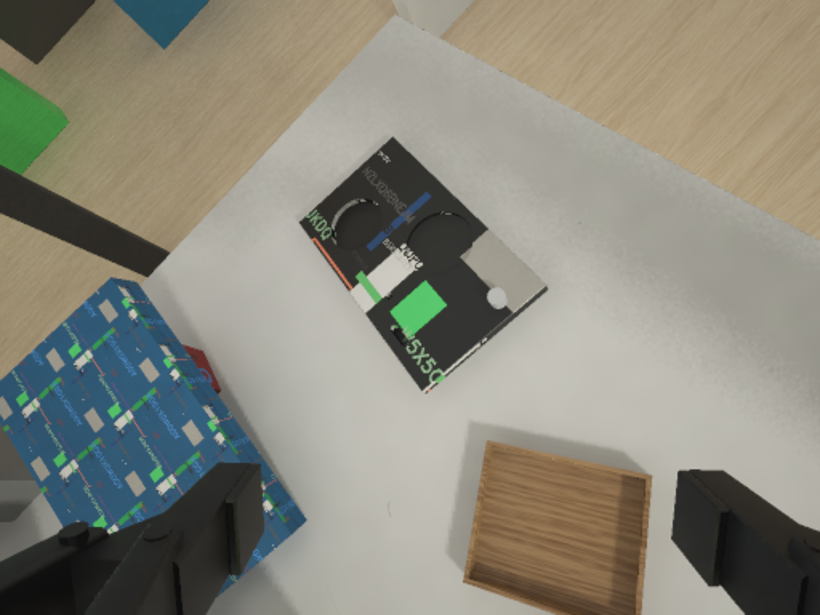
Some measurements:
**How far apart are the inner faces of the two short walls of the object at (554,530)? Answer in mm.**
80

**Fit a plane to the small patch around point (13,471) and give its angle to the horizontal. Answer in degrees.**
90

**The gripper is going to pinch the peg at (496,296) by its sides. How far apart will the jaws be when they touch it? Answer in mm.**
11

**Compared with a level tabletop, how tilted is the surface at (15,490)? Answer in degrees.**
90

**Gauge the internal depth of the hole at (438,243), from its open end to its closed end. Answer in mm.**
3

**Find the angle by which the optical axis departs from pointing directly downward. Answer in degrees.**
29

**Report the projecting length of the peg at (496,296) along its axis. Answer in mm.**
8

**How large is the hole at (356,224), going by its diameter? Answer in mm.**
44

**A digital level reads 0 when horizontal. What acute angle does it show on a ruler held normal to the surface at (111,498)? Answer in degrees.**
72

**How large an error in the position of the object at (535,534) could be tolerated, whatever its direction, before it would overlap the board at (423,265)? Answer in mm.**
48

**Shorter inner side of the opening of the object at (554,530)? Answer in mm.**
70

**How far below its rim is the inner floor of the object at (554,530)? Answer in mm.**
9

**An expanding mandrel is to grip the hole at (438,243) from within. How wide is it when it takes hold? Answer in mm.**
49

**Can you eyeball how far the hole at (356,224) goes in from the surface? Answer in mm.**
5

